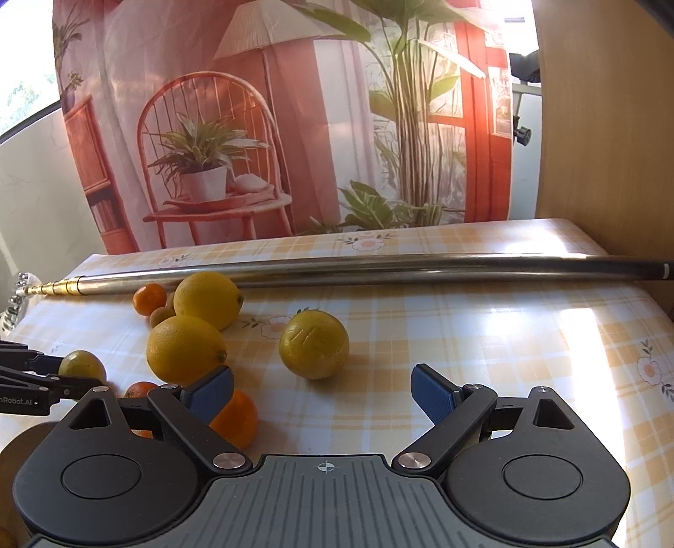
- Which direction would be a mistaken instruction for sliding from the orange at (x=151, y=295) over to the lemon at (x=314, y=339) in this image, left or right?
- Left
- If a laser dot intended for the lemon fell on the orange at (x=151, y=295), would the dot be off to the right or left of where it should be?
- Left
